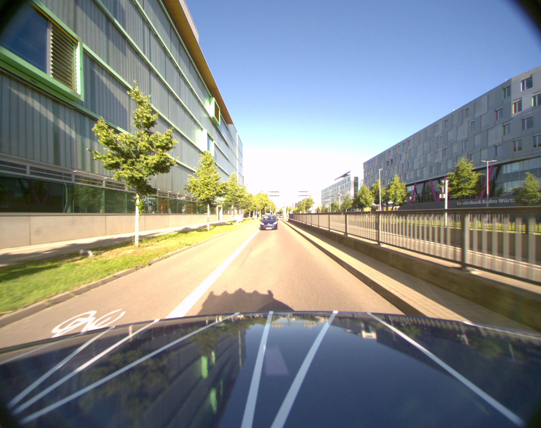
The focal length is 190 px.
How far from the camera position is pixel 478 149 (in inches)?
1701

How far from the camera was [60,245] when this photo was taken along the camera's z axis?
365 inches

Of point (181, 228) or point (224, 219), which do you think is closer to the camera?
point (181, 228)

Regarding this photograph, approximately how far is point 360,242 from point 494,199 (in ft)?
183

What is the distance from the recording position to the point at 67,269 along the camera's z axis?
5483mm

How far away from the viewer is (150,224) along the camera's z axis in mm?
16747

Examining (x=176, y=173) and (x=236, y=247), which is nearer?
(x=236, y=247)

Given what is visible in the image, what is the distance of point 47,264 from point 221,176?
1213 centimetres

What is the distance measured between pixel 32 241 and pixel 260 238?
1097cm

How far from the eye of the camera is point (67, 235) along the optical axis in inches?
394

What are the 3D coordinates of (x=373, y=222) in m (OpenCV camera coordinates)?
(3.14, 0.18, 5.87)

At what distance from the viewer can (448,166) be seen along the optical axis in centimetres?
5102

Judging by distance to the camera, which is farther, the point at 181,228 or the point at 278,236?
the point at 181,228

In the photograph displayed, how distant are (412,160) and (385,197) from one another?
66.2 ft

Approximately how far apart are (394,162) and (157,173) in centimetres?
8549

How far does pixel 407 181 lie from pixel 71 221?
82103 millimetres

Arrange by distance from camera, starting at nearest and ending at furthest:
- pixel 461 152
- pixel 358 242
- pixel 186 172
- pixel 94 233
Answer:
pixel 358 242 → pixel 94 233 → pixel 186 172 → pixel 461 152

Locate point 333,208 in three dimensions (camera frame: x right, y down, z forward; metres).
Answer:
(21.31, -2.60, 65.31)

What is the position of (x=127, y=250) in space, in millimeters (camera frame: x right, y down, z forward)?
(-6387, 1504, 8424)

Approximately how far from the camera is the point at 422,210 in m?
60.0

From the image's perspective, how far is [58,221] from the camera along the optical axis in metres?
9.59

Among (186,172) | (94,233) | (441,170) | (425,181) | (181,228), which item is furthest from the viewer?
(425,181)

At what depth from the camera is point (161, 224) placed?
18373mm
